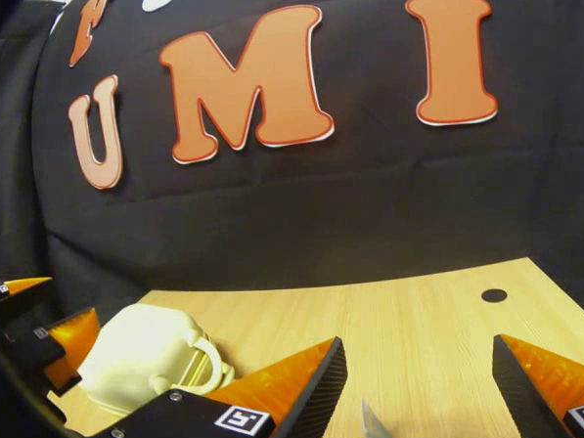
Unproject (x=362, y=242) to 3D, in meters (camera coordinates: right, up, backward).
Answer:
(0.146, -0.058, -0.649)

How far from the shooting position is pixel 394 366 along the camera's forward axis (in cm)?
41.4

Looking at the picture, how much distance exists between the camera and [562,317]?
34.8 centimetres

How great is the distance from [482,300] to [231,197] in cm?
56.0

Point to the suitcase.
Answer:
(149,356)

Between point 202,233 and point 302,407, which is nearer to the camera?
point 302,407

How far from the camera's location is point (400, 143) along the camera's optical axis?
0.537 metres

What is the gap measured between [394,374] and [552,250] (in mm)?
502

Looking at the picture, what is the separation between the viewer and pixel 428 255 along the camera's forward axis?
0.624 m

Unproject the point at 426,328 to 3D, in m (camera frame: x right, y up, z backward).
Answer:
(0.215, -0.217, -0.473)

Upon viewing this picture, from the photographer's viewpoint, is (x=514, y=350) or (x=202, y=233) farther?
(x=202, y=233)

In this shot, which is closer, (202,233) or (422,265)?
(422,265)

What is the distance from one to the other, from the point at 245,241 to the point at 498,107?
62.7 centimetres

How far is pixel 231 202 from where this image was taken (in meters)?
0.687

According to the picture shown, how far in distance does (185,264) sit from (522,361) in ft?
2.696

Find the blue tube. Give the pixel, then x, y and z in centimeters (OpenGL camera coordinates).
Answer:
(377, 429), at (7.3, -30.3, -30.6)

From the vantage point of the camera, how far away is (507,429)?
0.223 m

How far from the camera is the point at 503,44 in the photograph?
1.319ft

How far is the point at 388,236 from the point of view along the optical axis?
0.626 metres
